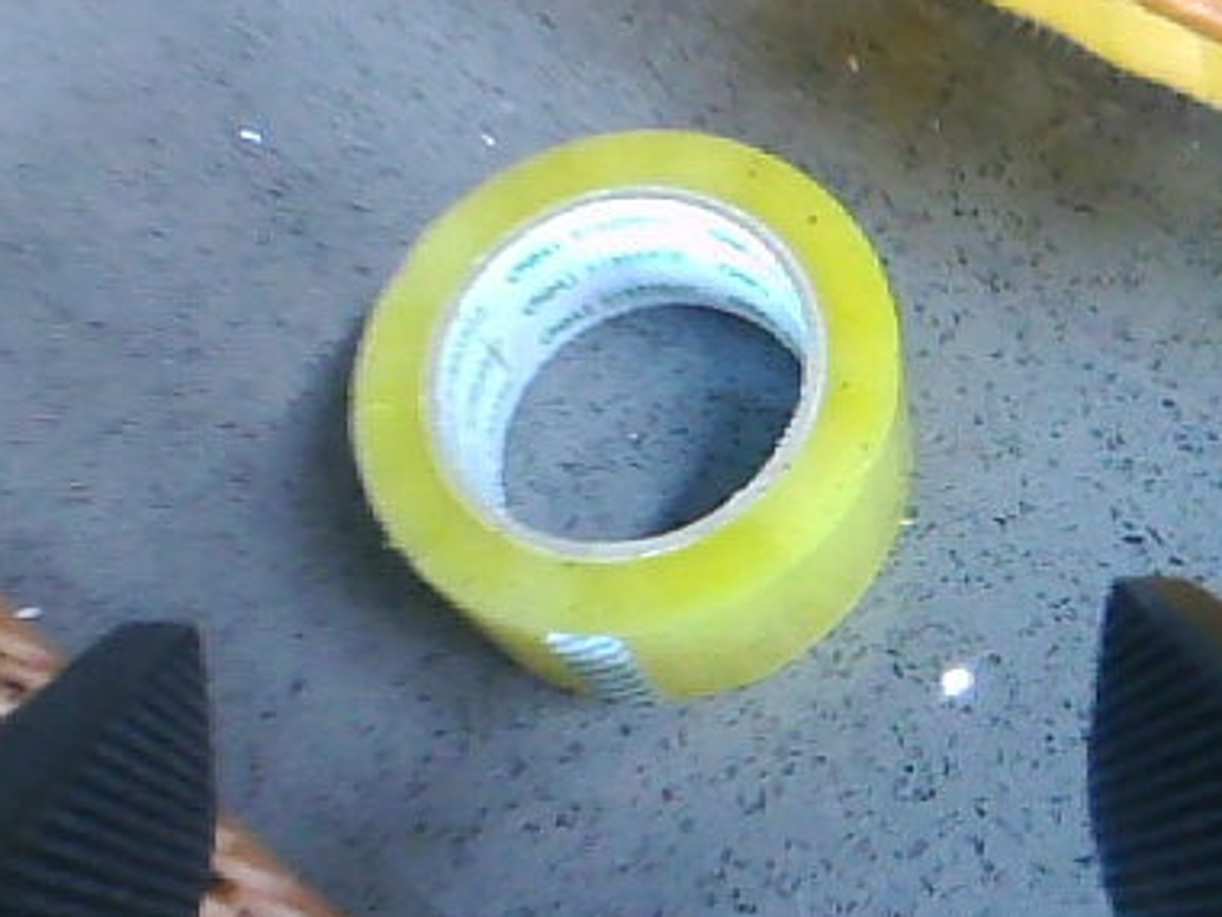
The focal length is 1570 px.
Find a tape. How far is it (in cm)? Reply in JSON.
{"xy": [606, 226], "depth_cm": 34.3}
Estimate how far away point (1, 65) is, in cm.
44.9
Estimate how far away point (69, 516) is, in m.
0.372
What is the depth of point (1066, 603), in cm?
32.1
